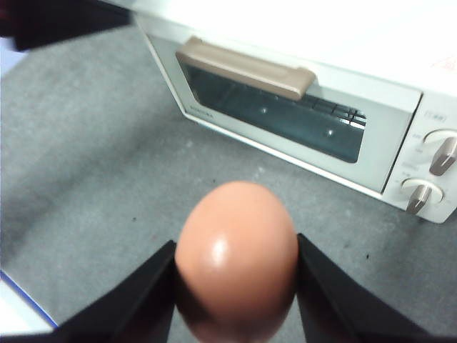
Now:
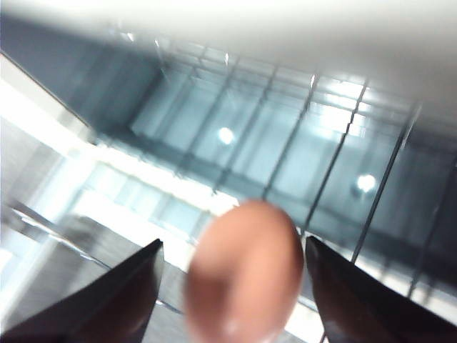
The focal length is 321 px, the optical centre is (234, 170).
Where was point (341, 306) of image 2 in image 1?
on the gripper
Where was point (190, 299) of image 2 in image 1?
moved
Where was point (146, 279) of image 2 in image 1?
on the gripper
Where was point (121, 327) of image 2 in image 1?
on the gripper
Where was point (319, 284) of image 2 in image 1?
on the gripper
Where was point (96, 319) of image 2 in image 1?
on the gripper
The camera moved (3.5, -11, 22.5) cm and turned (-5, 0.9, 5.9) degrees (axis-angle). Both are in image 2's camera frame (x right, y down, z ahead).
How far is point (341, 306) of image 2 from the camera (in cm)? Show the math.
Same point in image 1: it moves with the camera, so can't triangulate
Estimated depth ≈ 8.9 cm
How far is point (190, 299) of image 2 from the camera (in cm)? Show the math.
Same point in image 1: it moved, so can't triangulate
Estimated depth ≈ 11.4 cm
